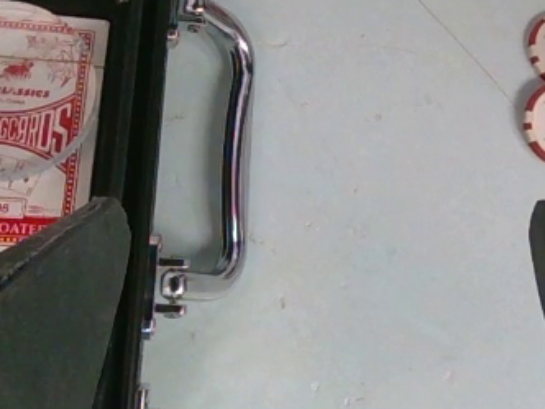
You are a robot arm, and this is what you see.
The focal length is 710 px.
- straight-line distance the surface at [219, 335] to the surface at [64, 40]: 12.2 cm.
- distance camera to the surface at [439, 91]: 30.2 cm.
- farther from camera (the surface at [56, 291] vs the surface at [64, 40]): The surface at [64, 40].
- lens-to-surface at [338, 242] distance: 28.5 cm.
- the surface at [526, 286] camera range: 29.2 cm.
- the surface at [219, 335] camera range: 27.2 cm.
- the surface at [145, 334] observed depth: 23.8 cm.
